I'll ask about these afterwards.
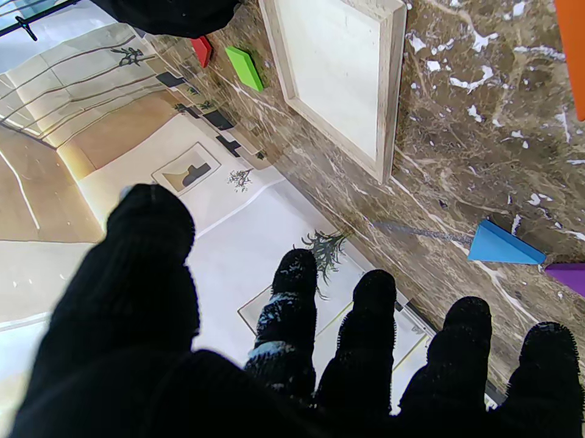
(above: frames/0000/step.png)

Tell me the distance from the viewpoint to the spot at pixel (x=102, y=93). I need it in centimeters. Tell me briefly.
85.7 centimeters or so.
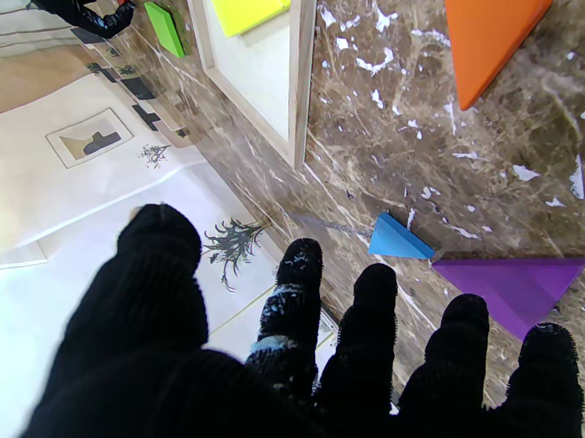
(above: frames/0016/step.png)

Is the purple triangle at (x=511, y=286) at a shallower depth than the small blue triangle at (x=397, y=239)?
yes
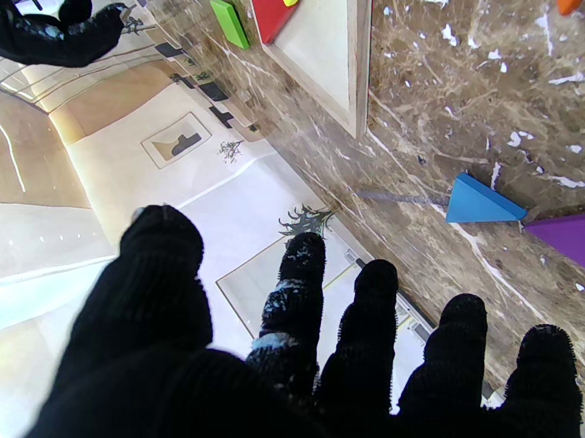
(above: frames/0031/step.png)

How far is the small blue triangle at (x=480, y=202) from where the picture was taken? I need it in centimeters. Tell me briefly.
It's roughly 19.4 centimeters from the lens.
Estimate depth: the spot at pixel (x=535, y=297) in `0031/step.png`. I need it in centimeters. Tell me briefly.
Around 20.9 centimeters.
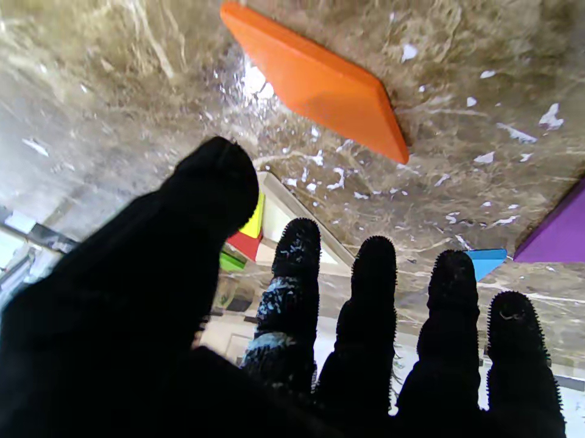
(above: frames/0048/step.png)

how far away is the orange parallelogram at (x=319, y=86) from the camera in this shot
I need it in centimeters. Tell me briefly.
It's roughly 14.6 centimeters from the lens.
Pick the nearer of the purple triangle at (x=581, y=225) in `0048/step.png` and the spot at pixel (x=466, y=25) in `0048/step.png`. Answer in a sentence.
The spot at pixel (x=466, y=25) in `0048/step.png` is closer to the camera.
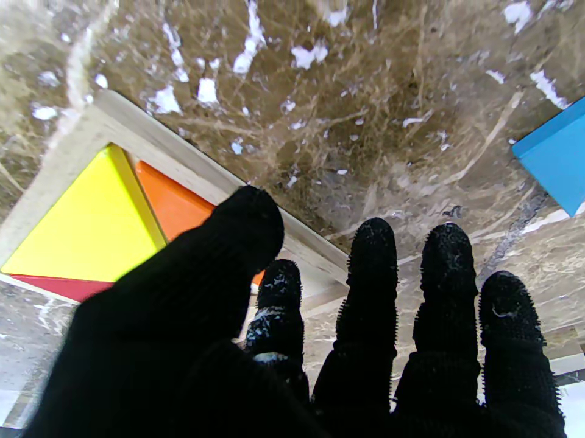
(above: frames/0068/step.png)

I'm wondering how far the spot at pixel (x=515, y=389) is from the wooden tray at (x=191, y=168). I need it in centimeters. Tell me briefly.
Estimated: 13.3 centimeters.
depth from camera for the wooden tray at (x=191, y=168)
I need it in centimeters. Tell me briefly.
I'd estimate 13.3 centimeters.
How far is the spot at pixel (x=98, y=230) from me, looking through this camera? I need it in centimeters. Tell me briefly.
16.3 centimeters from the camera.
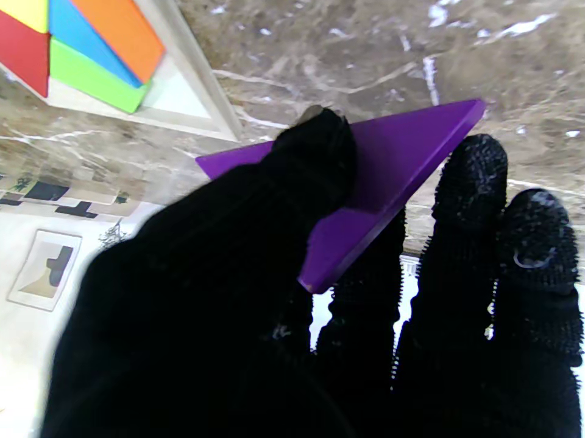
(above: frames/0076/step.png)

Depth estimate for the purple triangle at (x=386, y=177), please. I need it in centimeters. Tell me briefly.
Looks like 10.2 centimeters.
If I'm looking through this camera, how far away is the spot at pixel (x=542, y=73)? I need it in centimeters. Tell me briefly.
Its depth is about 13.0 centimeters.
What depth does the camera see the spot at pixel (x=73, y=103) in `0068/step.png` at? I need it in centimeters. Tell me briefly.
About 12.6 centimeters from the camera.
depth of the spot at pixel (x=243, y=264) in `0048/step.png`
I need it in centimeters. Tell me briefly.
50.9 centimeters or so.
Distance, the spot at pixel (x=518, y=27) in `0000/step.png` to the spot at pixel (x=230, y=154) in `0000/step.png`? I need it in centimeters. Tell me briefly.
Looks like 60.1 centimeters.
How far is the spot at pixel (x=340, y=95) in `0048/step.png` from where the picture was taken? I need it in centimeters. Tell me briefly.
It's 14.4 centimeters away.
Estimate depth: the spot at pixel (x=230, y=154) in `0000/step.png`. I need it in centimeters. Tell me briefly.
Somewhere near 69.3 centimeters.
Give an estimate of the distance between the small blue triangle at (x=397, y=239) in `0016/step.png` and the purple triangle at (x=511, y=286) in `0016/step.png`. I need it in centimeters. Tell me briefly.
Looks like 8.1 centimeters.
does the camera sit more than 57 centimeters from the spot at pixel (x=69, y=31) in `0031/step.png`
no
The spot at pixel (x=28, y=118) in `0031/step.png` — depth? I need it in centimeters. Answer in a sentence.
The camera is 76.5 centimeters from the spot at pixel (x=28, y=118) in `0031/step.png`.
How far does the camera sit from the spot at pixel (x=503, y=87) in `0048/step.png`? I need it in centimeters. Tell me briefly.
I'd say 11.9 centimeters.
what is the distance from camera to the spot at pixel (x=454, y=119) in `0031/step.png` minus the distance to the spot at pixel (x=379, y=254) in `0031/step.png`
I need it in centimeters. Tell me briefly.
My estimate is -25.0 centimeters.
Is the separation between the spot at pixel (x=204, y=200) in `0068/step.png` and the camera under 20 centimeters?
yes
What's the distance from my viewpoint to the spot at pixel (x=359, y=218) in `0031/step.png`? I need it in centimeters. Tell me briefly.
Roughly 42.6 centimeters from the viewpoint.
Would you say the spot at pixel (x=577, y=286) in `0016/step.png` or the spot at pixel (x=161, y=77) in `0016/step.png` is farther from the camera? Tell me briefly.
I'd go with the spot at pixel (x=161, y=77) in `0016/step.png`.
